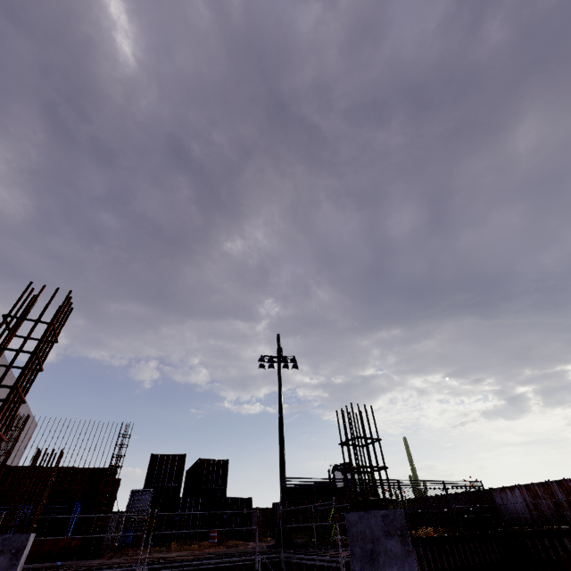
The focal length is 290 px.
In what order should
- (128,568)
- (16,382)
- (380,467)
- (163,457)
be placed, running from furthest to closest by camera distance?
(163,457) > (128,568) > (380,467) > (16,382)

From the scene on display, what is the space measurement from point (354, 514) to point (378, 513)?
39 cm

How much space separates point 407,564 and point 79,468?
17.0m

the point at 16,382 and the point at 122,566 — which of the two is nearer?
the point at 16,382

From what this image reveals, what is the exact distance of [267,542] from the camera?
20.9m

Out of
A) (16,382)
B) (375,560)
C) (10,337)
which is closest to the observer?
(16,382)

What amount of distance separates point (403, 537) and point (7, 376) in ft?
104

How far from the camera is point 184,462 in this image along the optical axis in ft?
67.9

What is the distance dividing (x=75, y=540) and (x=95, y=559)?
283 cm

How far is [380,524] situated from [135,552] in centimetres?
1527

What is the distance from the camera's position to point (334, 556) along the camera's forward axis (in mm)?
8570

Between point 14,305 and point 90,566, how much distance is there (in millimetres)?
10873

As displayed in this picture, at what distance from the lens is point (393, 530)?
3918 millimetres

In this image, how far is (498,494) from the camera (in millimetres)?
20750

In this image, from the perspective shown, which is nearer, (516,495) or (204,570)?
(204,570)

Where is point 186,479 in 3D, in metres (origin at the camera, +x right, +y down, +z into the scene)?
(-8.89, 17.33, 25.50)

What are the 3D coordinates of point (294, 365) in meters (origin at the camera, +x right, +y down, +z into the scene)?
(0.65, 5.52, 19.75)

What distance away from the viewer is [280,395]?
17859 mm

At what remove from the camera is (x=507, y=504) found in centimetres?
1867

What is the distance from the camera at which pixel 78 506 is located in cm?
1166

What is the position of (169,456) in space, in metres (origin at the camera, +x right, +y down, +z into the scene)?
(-8.37, 12.37, 20.67)

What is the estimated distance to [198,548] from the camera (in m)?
15.2
